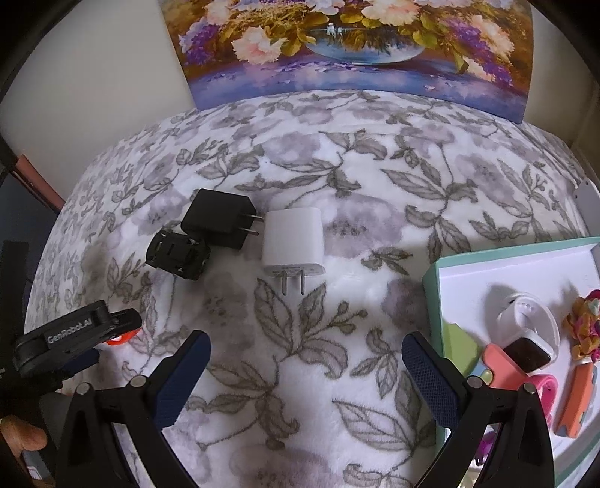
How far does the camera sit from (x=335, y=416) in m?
0.121

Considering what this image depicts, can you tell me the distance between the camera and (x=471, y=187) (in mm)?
168

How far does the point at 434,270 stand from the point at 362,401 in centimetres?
9.1

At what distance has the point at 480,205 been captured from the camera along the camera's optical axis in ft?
0.523

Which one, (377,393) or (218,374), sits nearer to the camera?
(377,393)

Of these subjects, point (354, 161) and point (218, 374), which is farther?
point (354, 161)

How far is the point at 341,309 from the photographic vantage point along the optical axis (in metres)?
0.150

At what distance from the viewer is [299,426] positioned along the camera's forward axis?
0.122 m

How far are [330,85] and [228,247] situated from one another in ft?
0.951

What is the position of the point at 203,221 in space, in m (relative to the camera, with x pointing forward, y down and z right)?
(0.167, -0.033, -0.079)

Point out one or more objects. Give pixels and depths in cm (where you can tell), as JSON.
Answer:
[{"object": "flower painting", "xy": [356, 45]}, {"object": "bottle", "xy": [120, 338]}, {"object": "white plug adapter", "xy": [293, 242], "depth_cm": 14.7}, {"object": "teal-edged box", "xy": [437, 300], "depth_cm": 11.2}, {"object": "car", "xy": [178, 255], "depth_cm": 16.2}, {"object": "black adapter", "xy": [221, 217], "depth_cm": 16.7}]

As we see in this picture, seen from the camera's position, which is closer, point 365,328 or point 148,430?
point 148,430

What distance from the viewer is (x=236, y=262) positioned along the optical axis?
0.178 m

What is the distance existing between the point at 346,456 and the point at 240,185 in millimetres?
245

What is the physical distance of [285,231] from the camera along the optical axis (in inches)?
5.95

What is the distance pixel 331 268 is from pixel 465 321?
0.342 ft

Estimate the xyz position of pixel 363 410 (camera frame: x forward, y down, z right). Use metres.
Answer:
(0.120, 0.091, 0.037)

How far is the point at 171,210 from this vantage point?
0.224 metres
